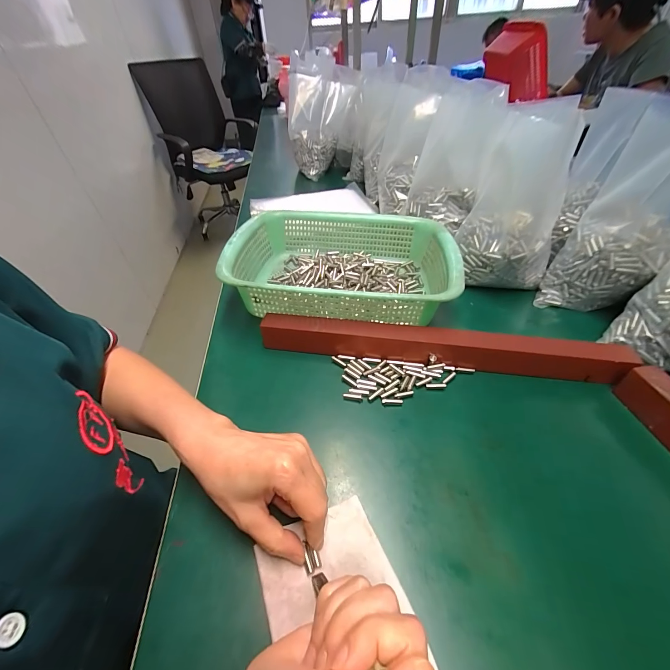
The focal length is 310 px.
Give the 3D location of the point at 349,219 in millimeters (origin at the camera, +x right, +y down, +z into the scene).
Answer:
(22, -182, 491)

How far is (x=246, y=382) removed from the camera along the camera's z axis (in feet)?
1.192

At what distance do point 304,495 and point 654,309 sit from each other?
0.405 metres

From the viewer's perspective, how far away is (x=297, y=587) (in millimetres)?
216

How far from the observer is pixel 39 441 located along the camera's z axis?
0.149 m

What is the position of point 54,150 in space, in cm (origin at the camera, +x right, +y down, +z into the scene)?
(-95.9, -63.0, 106.9)

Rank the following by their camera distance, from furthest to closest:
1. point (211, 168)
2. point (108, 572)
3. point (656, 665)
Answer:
point (211, 168), point (656, 665), point (108, 572)

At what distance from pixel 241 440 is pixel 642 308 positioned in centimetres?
43.6

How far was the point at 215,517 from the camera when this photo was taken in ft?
0.809

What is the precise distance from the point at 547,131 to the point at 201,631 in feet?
1.790

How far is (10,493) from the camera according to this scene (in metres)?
0.133

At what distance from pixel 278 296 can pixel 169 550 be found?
0.252m

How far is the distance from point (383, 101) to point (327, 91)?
158 millimetres

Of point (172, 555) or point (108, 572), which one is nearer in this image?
point (108, 572)

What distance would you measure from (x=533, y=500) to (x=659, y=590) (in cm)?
12.1

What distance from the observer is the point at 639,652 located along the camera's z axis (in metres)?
0.309

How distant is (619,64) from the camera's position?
1.029 metres

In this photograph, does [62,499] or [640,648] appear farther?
[640,648]

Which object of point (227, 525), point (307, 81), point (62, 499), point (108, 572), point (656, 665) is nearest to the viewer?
point (62, 499)

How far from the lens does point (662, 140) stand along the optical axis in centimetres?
32.1

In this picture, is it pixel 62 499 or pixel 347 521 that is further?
pixel 347 521

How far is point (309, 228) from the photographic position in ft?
1.663

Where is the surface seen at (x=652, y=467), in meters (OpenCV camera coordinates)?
(0.336, 0.141, 0.331)
